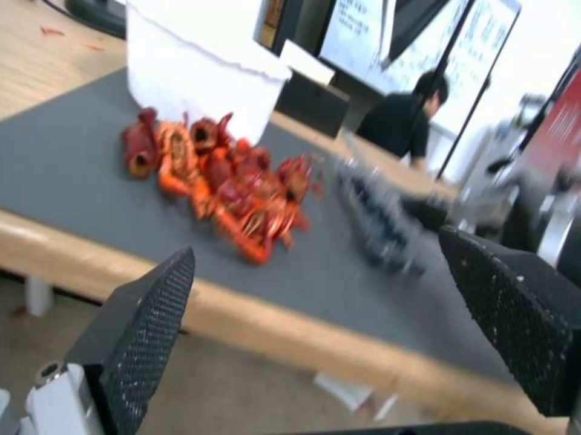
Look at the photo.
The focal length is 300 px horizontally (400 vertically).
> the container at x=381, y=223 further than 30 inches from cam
no
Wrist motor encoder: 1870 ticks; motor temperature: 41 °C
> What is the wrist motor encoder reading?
1870 ticks
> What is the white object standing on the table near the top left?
A white bucket or tub
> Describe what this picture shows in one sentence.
A gripper's dark textured fingers are open in front of a table with a pile of crayfish shells on a dark mat, while a person in black is in the background.
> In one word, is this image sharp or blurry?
Blurry
